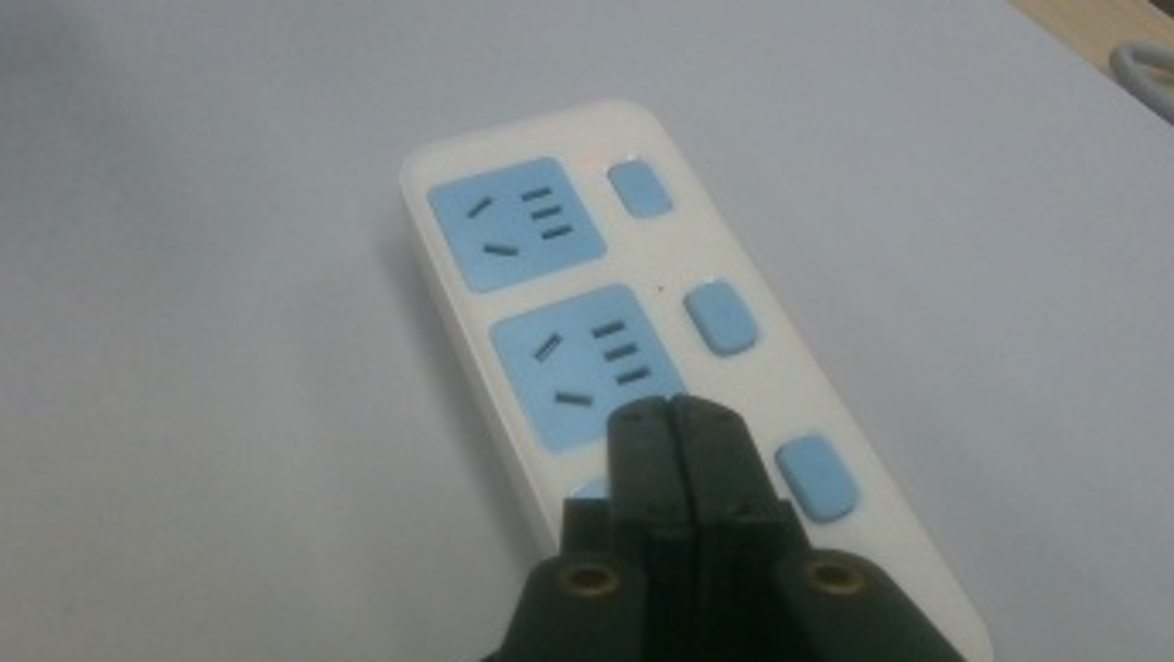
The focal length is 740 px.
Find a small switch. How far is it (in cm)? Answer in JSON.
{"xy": [718, 308], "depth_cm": 16.9}
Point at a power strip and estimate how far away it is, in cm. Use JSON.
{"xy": [595, 281], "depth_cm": 17.1}
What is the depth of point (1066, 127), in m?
0.261
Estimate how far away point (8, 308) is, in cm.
18.7
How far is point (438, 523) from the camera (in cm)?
17.3
